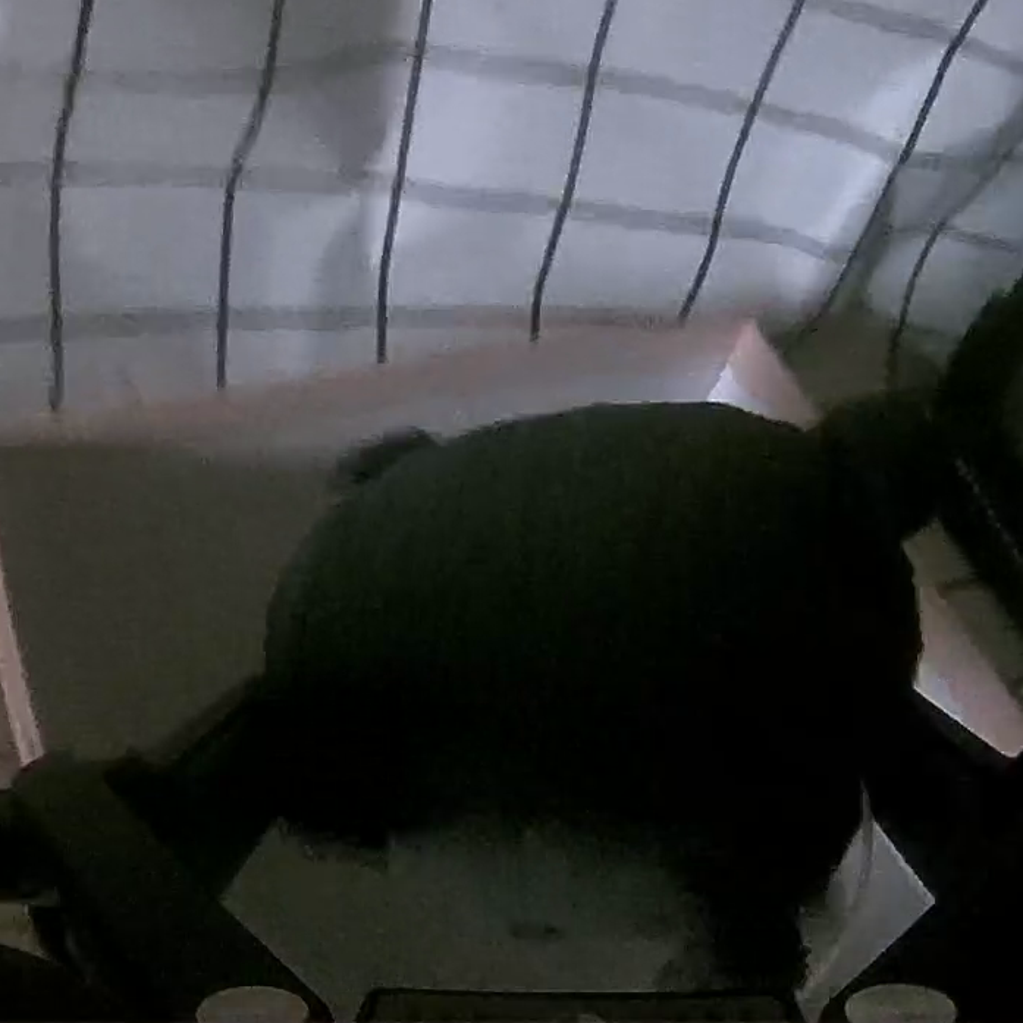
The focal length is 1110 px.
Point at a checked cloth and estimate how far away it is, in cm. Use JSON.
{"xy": [132, 122], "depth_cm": 24.3}
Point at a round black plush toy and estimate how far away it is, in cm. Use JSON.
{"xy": [587, 621], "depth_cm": 10.6}
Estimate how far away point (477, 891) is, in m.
0.11
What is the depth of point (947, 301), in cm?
37.2
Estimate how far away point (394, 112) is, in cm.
28.8
